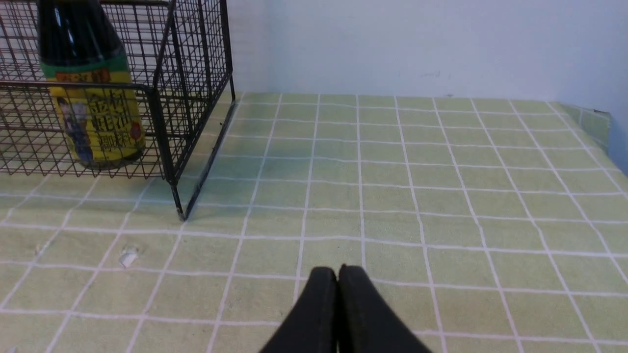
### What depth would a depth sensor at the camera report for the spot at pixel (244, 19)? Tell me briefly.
52.6 cm from the camera.

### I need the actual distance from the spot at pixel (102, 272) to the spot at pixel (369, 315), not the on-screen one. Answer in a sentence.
I'd say 28.9 cm.

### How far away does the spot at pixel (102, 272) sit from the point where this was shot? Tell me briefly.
Roughly 32.1 cm from the viewpoint.

